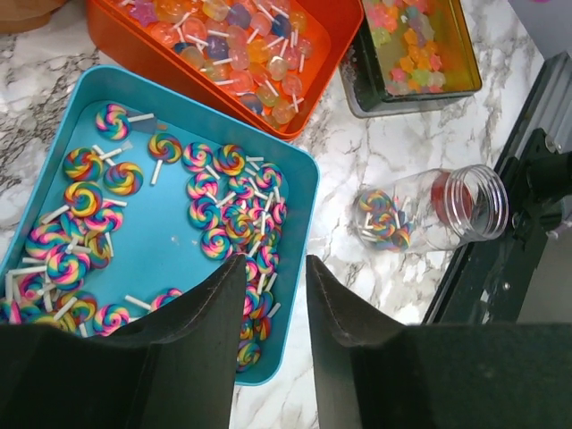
How far must the end effector move forward until its tips are level with the jar?
Answer: Looks like 10.3 centimeters.
Should the end effector go left or right so it's aligned with the orange tray at 116,33?
Answer: Easy: left.
How far past the fingertips, in the pointing direction, is the blue tray at 159,255?
Answer: Estimated 7.3 centimeters.
How far should you strafe to line up with the blue tray at 159,255?
Answer: About 9.5 centimeters to the left.
Quick check: fingertips to the orange tray at 116,33, along the approach axis, how far?
Answer: 17.8 centimeters more.
